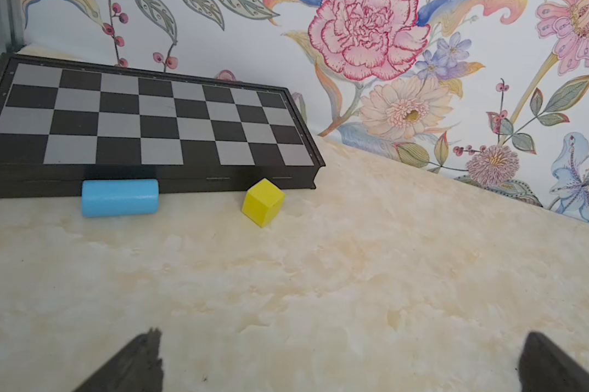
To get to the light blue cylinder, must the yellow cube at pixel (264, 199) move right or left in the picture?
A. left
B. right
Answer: A.
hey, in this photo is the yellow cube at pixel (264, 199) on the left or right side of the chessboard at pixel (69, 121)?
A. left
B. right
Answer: B.
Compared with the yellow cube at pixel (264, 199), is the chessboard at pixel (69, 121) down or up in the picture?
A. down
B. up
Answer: B.
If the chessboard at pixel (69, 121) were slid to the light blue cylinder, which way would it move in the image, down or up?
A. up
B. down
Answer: B.
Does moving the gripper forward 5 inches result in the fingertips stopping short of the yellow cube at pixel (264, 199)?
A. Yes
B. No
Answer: A.
